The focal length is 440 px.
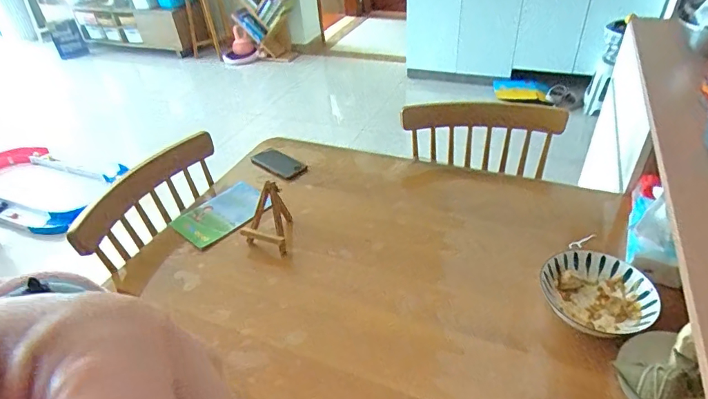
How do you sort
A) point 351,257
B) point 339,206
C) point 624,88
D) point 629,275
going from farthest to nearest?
point 624,88, point 339,206, point 351,257, point 629,275

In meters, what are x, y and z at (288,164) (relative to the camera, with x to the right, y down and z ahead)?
(-0.188, -0.101, 1.262)

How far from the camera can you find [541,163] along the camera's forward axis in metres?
1.129

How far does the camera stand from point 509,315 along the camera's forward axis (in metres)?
0.769

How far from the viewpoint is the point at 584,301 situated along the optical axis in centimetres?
74.6

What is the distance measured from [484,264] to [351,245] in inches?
10.78

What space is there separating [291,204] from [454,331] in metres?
0.473

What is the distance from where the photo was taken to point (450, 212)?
1.002 m

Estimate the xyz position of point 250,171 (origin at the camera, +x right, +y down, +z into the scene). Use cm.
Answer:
(-26.5, -7.2, 112.1)

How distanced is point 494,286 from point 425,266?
0.135 meters

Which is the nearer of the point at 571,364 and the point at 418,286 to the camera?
the point at 571,364

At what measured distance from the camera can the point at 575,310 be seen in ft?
2.401

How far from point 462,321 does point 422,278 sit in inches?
4.73

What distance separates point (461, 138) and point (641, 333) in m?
0.624

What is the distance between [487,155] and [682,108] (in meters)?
0.482

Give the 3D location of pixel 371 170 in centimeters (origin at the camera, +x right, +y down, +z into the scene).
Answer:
(4.7, -7.6, 116.2)

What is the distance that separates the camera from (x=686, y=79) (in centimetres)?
110.3

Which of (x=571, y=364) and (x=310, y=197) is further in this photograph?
(x=310, y=197)

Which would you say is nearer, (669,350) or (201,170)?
(669,350)

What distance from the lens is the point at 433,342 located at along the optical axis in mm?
727

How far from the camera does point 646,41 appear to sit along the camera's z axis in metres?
1.220

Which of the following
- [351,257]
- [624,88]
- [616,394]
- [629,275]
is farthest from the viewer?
[624,88]

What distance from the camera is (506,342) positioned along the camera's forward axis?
704mm
